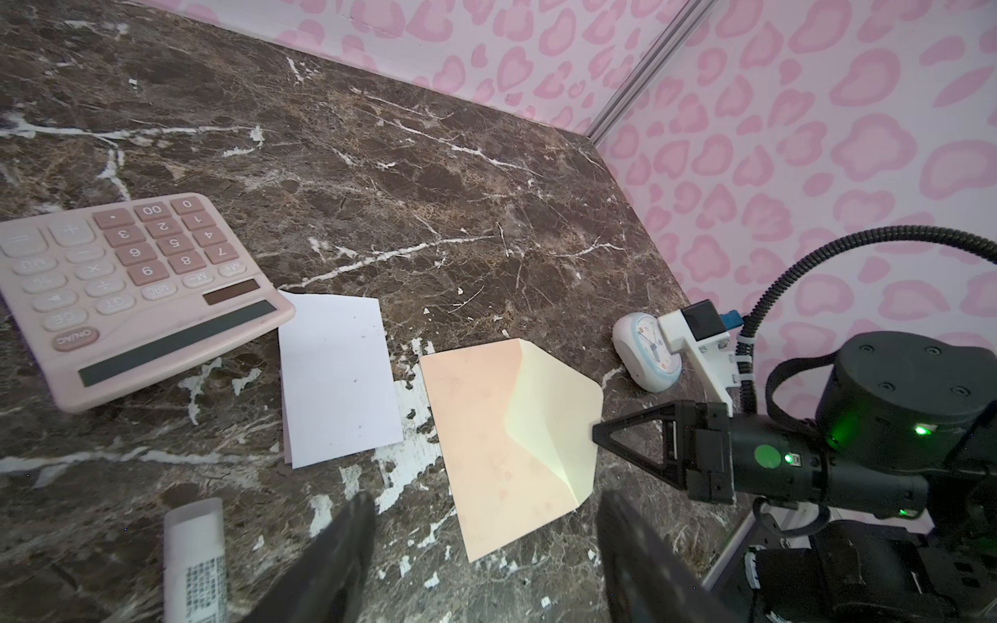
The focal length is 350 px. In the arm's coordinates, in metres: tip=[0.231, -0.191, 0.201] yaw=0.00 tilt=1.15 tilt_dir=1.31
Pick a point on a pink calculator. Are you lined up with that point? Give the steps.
Pink calculator: at (136, 288)
Where the gripper would land if lowered vertically: (336, 552)
Gap right in the image ≈ -0.156 m
Gap up in the image ≈ 0.129 m
Image right, in the arm's axes = (cos(yaw), sin(yaw)) = (cos(0.00), sin(0.00)) = (1.000, 0.000)
Image up, in the arm's axes = (-sin(yaw), cos(yaw)) = (0.000, 1.000)
Move = gap right × image right + gap up × image up = -0.156 × (1.000, 0.000) + 0.129 × (0.000, 1.000) = (-0.156, 0.129) m
Target = tip + move = (0.231, -0.191) + (-0.156, 0.129) = (0.075, -0.062) m
Distance to move = √((-0.156)² + 0.129²) = 0.202 m
Lined up (within 0.02 m)? 0.202 ≥ 0.02, so no
